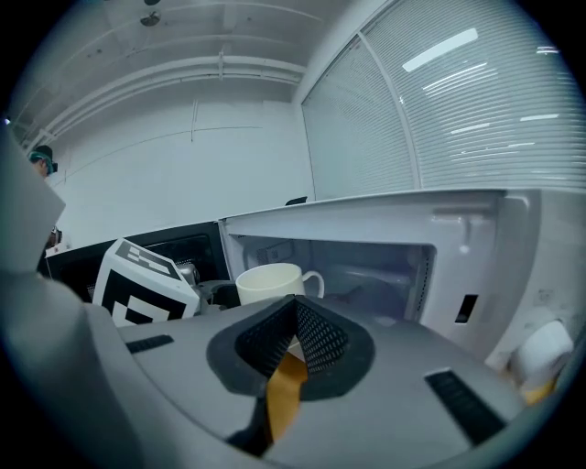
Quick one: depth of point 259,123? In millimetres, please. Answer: Approximately 1570 mm.
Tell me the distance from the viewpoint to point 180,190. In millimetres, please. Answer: Approximately 1309 mm.
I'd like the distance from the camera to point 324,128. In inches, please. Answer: Approximately 47.6 in.
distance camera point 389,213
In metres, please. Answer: Approximately 0.078 m.
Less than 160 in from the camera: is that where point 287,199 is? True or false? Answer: True.
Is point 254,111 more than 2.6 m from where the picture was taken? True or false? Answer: False.
